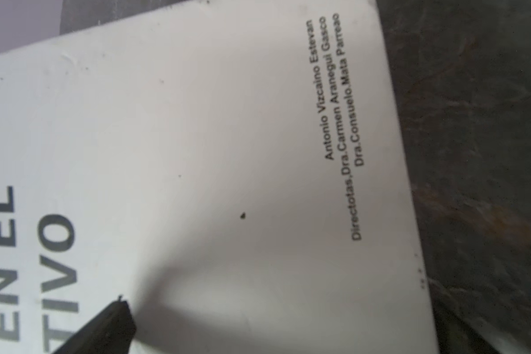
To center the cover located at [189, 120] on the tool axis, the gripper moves 25 mm left and 53 mm up.
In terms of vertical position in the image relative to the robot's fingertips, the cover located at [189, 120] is further up.
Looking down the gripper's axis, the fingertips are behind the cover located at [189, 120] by 25 mm.
